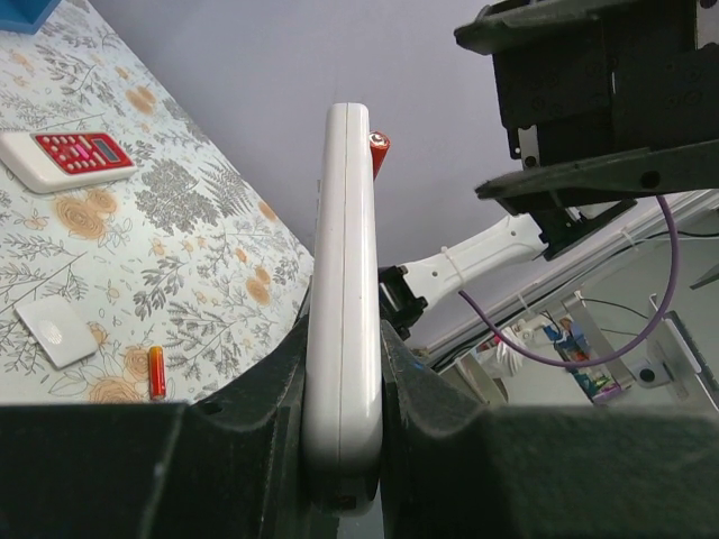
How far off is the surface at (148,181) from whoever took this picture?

About 49 centimetres

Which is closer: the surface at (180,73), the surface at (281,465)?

The surface at (281,465)

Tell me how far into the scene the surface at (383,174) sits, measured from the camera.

About 76 centimetres

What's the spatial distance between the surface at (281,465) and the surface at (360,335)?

About 3 centimetres

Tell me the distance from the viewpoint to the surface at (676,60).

About 19 centimetres

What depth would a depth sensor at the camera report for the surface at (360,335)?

About 10 centimetres

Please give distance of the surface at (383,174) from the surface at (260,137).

About 22 centimetres

